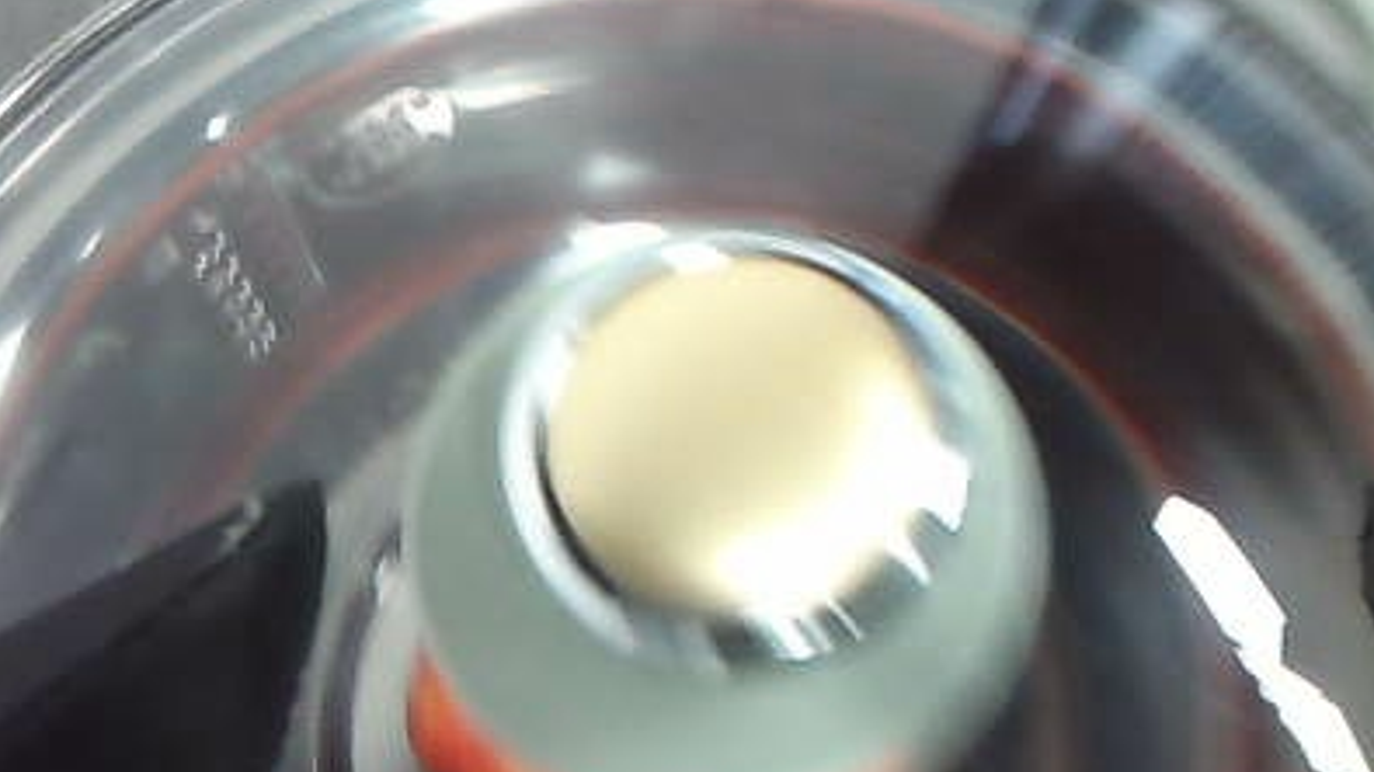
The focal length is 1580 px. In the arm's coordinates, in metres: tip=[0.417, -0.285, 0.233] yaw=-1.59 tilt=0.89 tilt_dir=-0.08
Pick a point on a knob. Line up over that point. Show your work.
Knob: pixel (742, 450)
Where the gripper would land: (832, 619)
Gap right in the image ≈ -0.009 m
Gap up in the image ≈ 0.015 m
Image right, in the arm's axes = (cos(yaw), sin(yaw)) = (cos(-1.59), sin(-1.59)) = (-0.019, -1.000)
Image up, in the arm's axes = (-sin(yaw), cos(yaw)) = (1.000, -0.019)
Move = gap right × image right + gap up × image up = -0.009 × (-0.019, -1.000) + 0.015 × (1.000, -0.019) = (0.015, 0.009) m
Target = tip + move = (0.417, -0.285) + (0.015, 0.009) = (0.432, -0.276) m
Length of the move = √(0.015² + 0.009²) = 0.017 m
Lined up already (within 0.02 m)? 0.017 < 0.02, so yes
